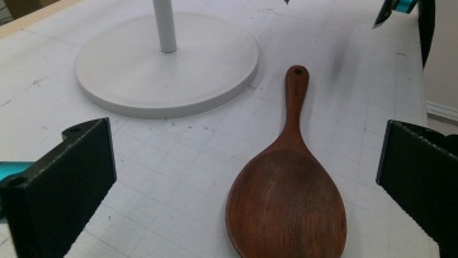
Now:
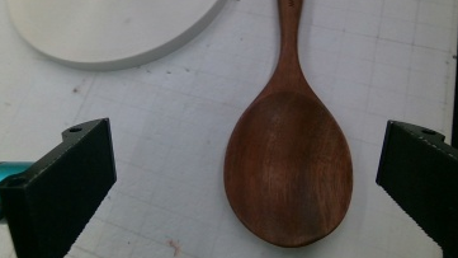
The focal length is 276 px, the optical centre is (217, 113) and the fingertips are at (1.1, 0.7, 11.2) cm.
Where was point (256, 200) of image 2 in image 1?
[254, 236]
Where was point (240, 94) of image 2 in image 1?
[248, 152]
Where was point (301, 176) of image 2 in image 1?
[298, 222]
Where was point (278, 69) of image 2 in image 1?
[282, 134]
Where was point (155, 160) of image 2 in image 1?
[162, 192]
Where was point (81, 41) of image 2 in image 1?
[125, 92]
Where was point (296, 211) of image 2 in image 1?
[292, 252]
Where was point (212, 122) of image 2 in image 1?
[220, 169]
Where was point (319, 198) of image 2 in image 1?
[314, 243]
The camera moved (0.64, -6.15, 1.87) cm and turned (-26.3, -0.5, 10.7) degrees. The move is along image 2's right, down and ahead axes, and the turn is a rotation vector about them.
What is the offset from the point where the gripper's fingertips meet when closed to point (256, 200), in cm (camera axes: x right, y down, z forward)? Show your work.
In image 1: (254, 236)
Lens distortion: small
Corrected for the turn = (254, 236) rotated by (26.3, 0.5, -10.7) degrees = (262, 94)
Shift in y = 94 - 200 = -106 px
Pixels from centre = 94 - 113 = -19 px
Depth = (focal length * move down - pixels from centre * move ahead) / shift = (276 * (-6.15) - (-19) * 1.87) / (-106) = (-1697.4 - (-35.53)) / (-106) = -1661.87 / (-106) = 15.7 cm
Right of the camera = (x - centre x) * depth / focal length = (256 - 217) * 15.7 / 276 = 2.2 cm
Down from the camera = (y - centre y) * depth / focal length = (200 - 113) * 15.7 / 276 = 4.9 cm
From the fingertips = (right, down, depth) - fingertips = (2.2, 4.9, 15.7) - (1.1, 0.7, 11.2) = (1.1, 4.2, 4.5) cm
Is that point where the fingertips would close? no
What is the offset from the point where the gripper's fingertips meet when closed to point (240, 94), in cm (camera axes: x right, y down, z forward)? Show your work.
In image 1: (248, 152)
Lens distortion: small
Corrected for the turn = (248, 152) rotated by (26.3, 0.5, -10.7) degrees = (247, 15)
Shift in y = 15 - 94 = -79 px
Pixels from centre = 15 - 113 = -98 px
Depth = (focal length * move down - pixels from centre * move ahead) / shift = (276 * (-6.15) - (-98) * 1.87) / (-79) = (-1697.4 - (-183.26)) / (-79) = -1514.14 / (-79) = 19.2 cm
Right of the camera = (x - centre x) * depth / focal length = (240 - 217) * 19.2 / 276 = 1.6 cm
Down from the camera = (y - centre y) * depth / focal length = (94 - 113) * 19.2 / 276 = -1.3 cm
From the fingertips = (right, down, depth) - fingertips = (1.6, -1.3, 19.2) - (1.1, 0.7, 11.2) = (0.5, -2.0, 8.0) cm
Is that point where the fingertips would close? no
